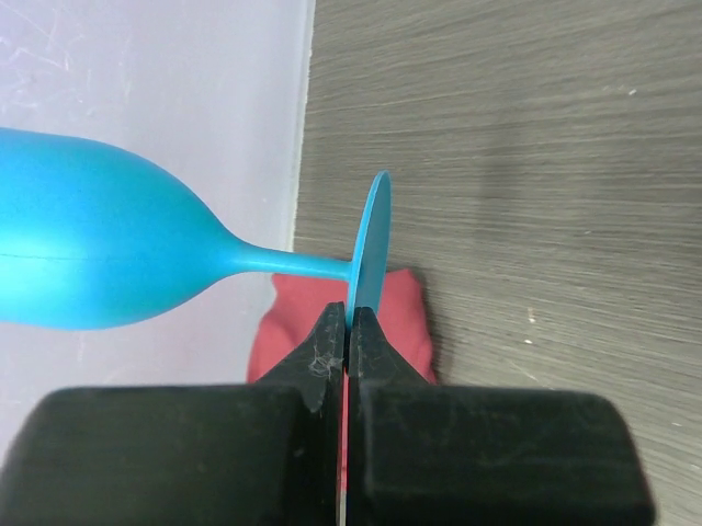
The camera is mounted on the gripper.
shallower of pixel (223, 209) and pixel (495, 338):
pixel (495, 338)
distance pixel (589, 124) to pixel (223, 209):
33.4cm
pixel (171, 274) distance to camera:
14.9cm
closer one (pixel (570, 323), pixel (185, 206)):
pixel (185, 206)
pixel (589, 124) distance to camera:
26.0cm
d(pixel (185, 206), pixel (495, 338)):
22.8cm
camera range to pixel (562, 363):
27.1cm
